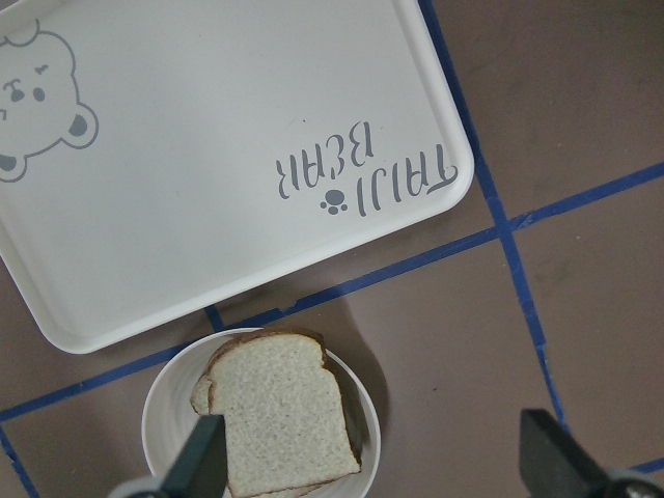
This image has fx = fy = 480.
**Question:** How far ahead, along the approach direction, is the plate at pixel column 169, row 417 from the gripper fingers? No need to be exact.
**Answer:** 24cm.

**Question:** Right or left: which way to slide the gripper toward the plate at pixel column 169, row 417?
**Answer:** Left.

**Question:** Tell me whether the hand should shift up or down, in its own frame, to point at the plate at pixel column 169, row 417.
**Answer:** Down.

